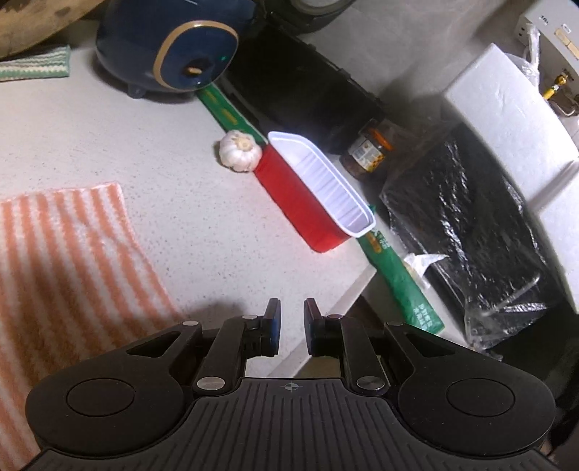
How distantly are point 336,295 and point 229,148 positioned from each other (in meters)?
0.213

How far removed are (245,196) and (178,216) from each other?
0.099 m

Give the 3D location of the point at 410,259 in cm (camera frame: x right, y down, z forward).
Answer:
(21.0, 3.6, 44.5)

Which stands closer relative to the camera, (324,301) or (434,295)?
(324,301)

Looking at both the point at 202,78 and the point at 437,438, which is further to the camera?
the point at 202,78

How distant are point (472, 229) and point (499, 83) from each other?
0.282 meters

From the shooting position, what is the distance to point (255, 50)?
15.33 inches

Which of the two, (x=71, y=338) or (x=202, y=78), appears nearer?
(x=71, y=338)

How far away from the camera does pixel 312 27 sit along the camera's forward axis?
1.662ft

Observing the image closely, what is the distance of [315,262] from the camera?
0.320 meters

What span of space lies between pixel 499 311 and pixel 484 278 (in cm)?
8.6

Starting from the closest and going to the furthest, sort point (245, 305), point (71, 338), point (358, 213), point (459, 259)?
point (71, 338), point (245, 305), point (358, 213), point (459, 259)

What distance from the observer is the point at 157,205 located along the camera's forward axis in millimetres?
222

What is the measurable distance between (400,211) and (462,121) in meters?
0.222

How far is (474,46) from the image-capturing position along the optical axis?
0.551 meters

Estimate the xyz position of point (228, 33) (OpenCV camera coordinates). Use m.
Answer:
(-0.076, -0.251, 0.257)

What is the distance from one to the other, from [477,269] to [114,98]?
0.666 m

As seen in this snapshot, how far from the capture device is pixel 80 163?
0.186m

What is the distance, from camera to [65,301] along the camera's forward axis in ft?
0.404

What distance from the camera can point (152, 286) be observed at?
0.567 ft

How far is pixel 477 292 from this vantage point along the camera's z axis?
0.448m

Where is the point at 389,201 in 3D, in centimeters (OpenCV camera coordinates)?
(20.0, -7.7, 52.3)

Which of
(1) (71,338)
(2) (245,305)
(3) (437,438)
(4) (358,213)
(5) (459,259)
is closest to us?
(3) (437,438)
